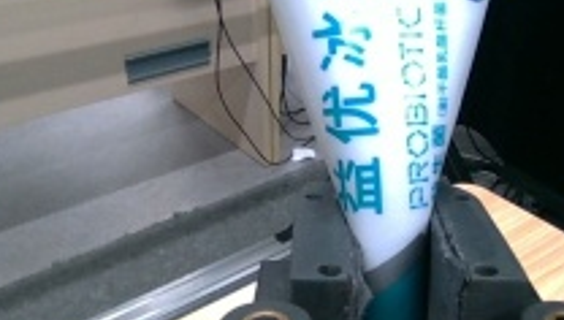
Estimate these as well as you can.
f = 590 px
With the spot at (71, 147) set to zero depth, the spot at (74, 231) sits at -0.36 m.
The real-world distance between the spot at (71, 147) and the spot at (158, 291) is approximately 0.72 m.
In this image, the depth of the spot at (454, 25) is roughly 0.08 m.
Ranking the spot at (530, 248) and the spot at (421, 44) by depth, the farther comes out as the spot at (530, 248).
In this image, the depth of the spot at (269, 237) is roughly 1.47 m.
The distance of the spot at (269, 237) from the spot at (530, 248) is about 1.04 m.
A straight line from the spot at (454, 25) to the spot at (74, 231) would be 1.49 m long.
